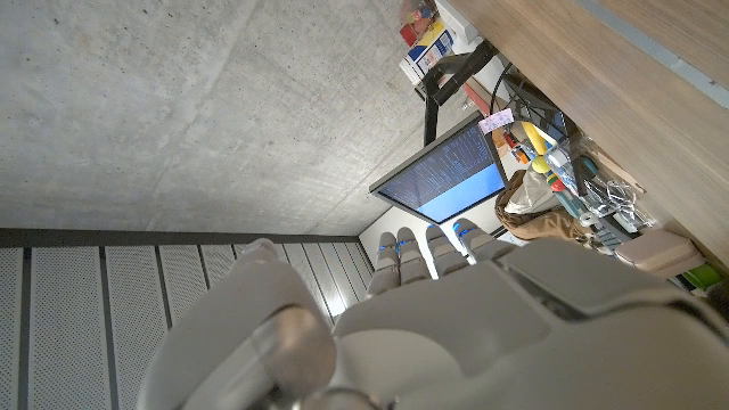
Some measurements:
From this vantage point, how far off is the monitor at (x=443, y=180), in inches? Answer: 34.9 inches
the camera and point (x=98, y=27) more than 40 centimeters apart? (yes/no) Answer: yes
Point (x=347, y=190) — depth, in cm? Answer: 197.4 centimeters
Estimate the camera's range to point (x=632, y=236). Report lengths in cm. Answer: 68.3 centimeters
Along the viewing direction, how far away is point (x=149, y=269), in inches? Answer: 48.6 inches
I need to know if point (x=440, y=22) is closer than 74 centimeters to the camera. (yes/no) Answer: no
